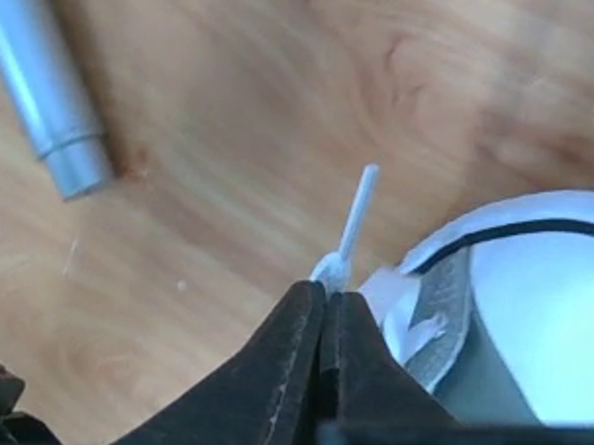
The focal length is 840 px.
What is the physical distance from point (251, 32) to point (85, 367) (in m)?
0.19

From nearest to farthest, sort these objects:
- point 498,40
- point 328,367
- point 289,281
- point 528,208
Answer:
point 328,367
point 528,208
point 498,40
point 289,281

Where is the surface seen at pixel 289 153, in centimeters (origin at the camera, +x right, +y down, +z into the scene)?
(-0.2, -2.7, 32.5)

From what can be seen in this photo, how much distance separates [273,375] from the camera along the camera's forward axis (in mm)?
102

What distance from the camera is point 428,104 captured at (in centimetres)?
28.7

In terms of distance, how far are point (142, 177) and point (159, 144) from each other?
1.9 centimetres

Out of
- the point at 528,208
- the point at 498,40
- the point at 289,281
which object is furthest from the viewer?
the point at 289,281

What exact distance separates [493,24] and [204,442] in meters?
0.22

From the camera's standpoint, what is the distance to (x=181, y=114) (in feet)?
1.16

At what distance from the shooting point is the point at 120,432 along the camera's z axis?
412 mm

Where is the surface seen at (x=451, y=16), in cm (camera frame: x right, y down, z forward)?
(5.2, -6.9, 27.6)

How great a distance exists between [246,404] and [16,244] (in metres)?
0.37

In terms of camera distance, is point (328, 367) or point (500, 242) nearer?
point (328, 367)

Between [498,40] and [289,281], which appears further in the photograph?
[289,281]

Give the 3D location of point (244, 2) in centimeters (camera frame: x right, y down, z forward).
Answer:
(-2.0, -8.5, 32.5)

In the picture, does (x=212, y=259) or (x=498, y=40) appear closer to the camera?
(x=498, y=40)

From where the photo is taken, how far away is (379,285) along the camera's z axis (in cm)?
27.9

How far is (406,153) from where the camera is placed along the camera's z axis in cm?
29.5

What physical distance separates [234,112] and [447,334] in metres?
0.14

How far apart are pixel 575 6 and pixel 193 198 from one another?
0.18m

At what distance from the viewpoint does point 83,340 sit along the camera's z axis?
0.42 m

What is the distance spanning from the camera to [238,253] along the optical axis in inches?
13.75

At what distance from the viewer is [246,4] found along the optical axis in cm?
32.5
